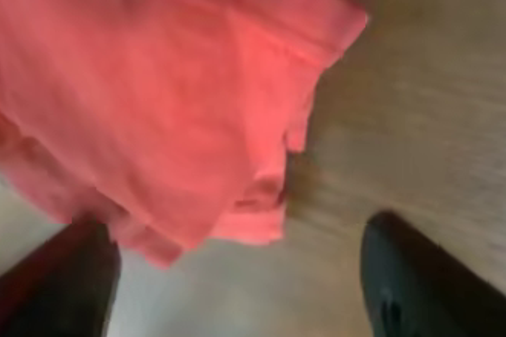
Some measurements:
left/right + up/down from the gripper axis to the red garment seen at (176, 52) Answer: 16 mm to the left / 30 mm up.
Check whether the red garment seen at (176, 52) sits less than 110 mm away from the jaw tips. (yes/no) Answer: Yes.
